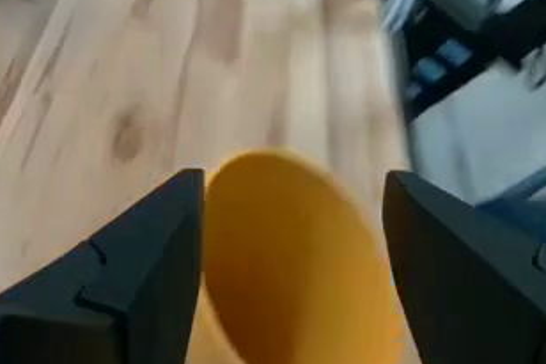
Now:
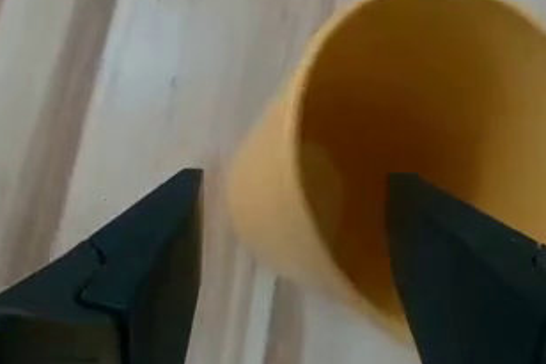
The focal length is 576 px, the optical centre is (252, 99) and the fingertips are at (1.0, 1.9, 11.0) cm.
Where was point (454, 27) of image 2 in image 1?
[290, 195]
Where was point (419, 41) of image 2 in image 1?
[263, 205]
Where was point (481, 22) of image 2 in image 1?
[308, 193]
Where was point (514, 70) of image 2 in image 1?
[330, 238]
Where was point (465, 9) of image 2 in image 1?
[298, 181]
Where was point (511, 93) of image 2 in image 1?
[328, 256]
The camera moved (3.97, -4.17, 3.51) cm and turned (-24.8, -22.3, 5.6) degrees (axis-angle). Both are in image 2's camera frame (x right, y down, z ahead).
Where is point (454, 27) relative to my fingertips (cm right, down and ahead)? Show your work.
In image 1: (290, 195)
Lens distortion: small
Without the rotation = (290, 195) rotated by (24.8, 22.3, -5.6) degrees = (539, -83)
Parallax in y = -83 - 27 = -110 px
Pixels from centre = -83 - 99 = -182 px
Depth = (focal length · move down - pixels from centre · move ahead) / parallax = (576 · (-4.17) - (-182) · 3.51) / (-110) = (-2401.92 - (-638.82)) / (-110) = -1763.1 / (-110) = 16.0 cm
Right of the camera = (x - centre x) · depth / focal length = (454 - 252) · 16.0 / 576 = 5.6 cm
Down from the camera = (y - centre y) · depth / focal length = (27 - 99) · 16.0 / 576 = -2.0 cm
Offset = (right, down, depth) - fingertips = (5.6, -2.0, 16.0) - (1.0, 1.9, 11.0) = (4.6, -3.9, 5.0) cm
Between the fingers? no
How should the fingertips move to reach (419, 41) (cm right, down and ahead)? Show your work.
In image 1: (263, 205)
Lens distortion: small
Without the rotation = (263, 205) rotated by (24.8, 22.3, -5.6) degrees = (506, -68)
Parallax in y = -68 - 41 = -109 px
Pixels from centre = -68 - 99 = -167 px
Depth = (focal length · move down - pixels from centre · move ahead) / parallax = (576 · (-4.17) - (-167) · 3.51) / (-109) = (-2401.92 - (-586.17)) / (-109) = -1815.75 / (-109) = 16.7 cm
Right of the camera = (x - centre x) · depth / focal length = (419 - 252) · 16.7 / 576 = 4.8 cm
Down from the camera = (y - centre y) · depth / focal length = (41 - 99) · 16.7 / 576 = -1.7 cm
Offset = (right, down, depth) - fingertips = (4.8, -1.7, 16.7) - (1.0, 1.9, 11.0) = (3.8, -3.6, 5.7) cm
Between the fingers? no
